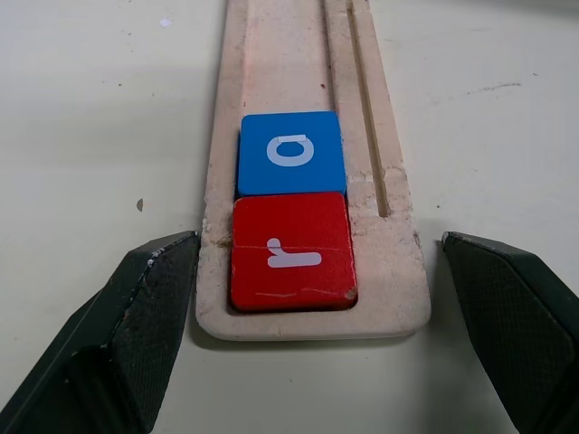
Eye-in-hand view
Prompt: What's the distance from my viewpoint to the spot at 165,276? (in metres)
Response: 0.079 m.

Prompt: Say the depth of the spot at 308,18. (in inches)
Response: 6.0 in.

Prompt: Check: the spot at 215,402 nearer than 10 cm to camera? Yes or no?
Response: Yes.

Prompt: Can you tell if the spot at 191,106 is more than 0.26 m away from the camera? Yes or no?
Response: No.

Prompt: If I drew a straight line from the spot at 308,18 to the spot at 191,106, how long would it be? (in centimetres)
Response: 6.5 cm.

